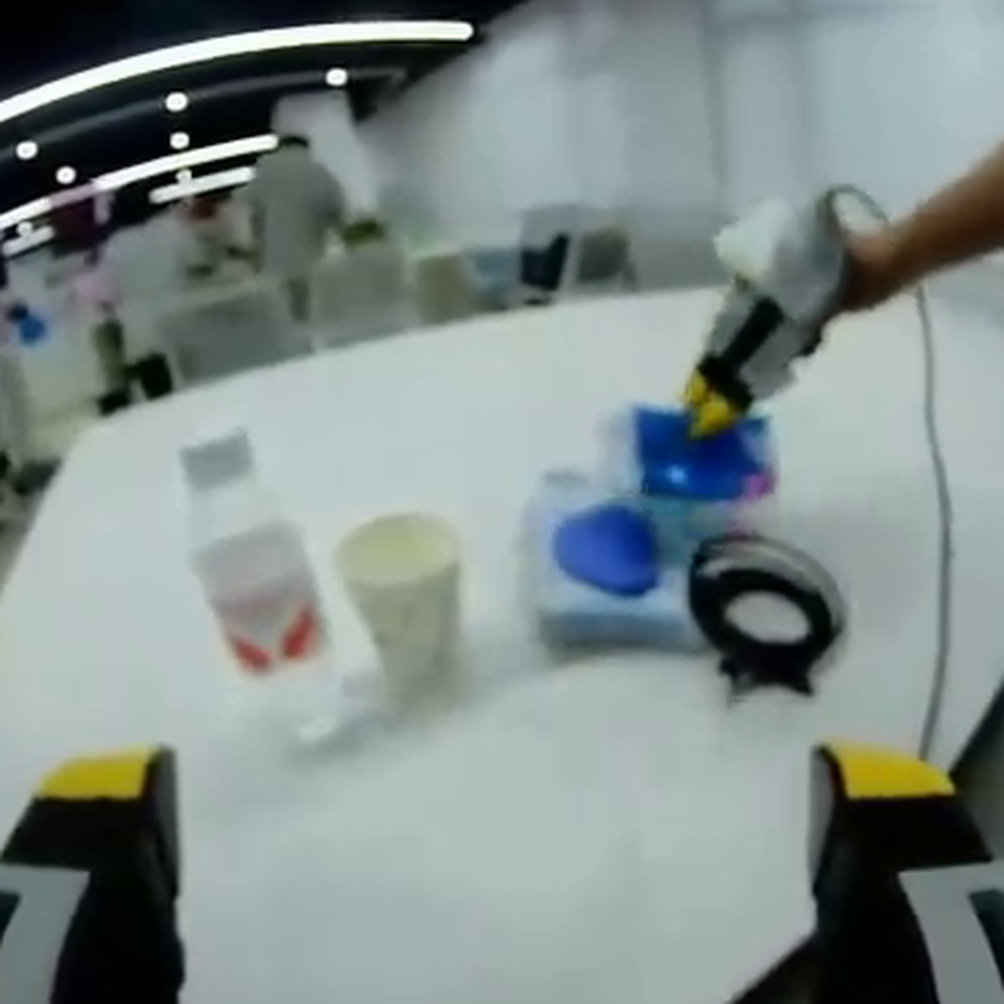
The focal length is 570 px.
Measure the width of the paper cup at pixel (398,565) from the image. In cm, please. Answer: Something like 5.5 centimetres.
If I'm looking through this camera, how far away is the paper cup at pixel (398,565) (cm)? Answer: The paper cup at pixel (398,565) sits about 30.5 centimetres away.
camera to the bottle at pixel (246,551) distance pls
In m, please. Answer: The bottle at pixel (246,551) sits about 0.237 metres away.
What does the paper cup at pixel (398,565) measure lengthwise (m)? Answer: 0.098 metres or so.
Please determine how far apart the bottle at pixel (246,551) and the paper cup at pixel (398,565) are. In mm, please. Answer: About 90 millimetres apart.
